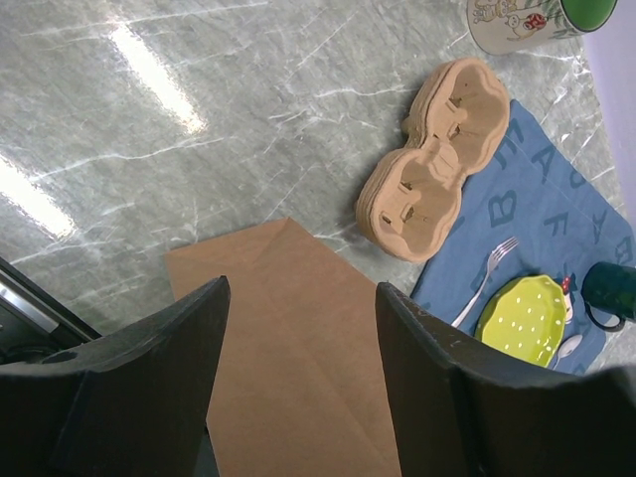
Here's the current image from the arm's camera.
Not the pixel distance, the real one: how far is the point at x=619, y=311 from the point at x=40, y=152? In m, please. 0.809 metres
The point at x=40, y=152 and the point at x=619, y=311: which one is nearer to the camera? the point at x=40, y=152
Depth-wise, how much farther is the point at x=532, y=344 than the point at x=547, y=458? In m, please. 0.587 metres
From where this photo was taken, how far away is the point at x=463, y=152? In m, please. 0.434 metres
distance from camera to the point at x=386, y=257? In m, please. 0.476 metres
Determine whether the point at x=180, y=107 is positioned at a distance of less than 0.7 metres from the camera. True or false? true
